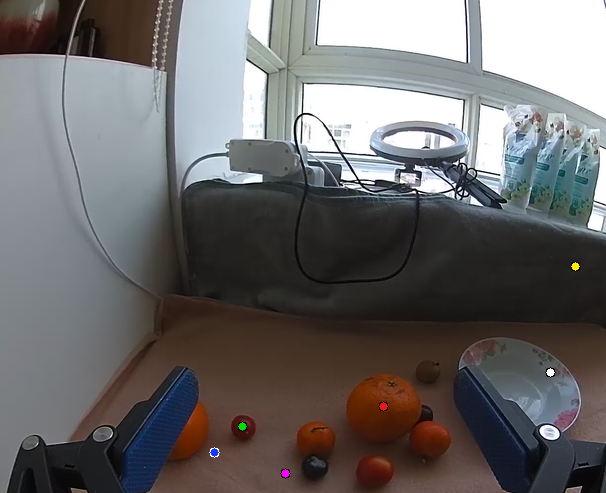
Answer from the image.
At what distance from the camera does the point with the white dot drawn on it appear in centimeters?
roughly 28 cm
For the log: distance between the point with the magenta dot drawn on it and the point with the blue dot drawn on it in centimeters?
roughly 7 cm
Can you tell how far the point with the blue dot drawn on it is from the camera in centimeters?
roughly 23 cm
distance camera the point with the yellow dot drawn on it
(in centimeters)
roughly 35 cm
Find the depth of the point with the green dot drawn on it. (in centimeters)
roughly 25 cm
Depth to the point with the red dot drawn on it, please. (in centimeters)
roughly 24 cm
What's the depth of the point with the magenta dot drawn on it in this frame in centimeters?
roughly 22 cm
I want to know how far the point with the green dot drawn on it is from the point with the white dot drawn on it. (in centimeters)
roughly 39 cm
